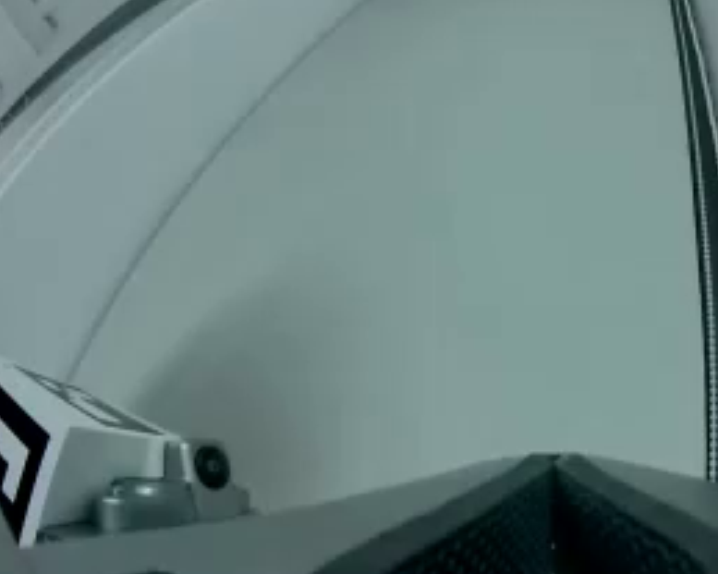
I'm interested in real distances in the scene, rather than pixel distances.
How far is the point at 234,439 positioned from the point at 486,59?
1.853 feet

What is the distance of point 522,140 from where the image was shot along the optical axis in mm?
418

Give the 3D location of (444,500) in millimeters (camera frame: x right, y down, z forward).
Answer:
(15, 46, 86)

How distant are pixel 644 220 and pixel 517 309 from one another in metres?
0.140

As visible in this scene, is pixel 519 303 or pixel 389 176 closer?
pixel 519 303

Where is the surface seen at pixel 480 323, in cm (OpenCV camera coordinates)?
(9.6, 3.1, 33.2)

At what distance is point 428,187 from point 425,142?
81 millimetres

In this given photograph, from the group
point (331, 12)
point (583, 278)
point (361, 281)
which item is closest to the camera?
point (583, 278)

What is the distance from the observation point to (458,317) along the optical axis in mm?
346

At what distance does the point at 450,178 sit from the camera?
0.437 meters

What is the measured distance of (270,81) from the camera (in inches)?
32.00

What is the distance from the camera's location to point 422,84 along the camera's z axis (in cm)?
57.5

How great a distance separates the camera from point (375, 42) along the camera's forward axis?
29.03 inches

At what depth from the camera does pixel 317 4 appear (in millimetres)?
846

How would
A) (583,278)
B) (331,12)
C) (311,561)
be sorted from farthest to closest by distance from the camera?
(331,12) → (583,278) → (311,561)

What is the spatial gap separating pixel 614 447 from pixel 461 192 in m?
0.286

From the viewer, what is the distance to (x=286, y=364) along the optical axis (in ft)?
1.360

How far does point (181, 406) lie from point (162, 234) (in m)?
0.320

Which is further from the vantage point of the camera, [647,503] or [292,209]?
[292,209]

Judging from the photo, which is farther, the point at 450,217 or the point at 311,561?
the point at 450,217

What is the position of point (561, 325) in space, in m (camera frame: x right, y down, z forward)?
(0.149, 0.033, 0.293)

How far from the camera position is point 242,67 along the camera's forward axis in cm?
76.6

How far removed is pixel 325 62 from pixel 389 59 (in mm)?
163
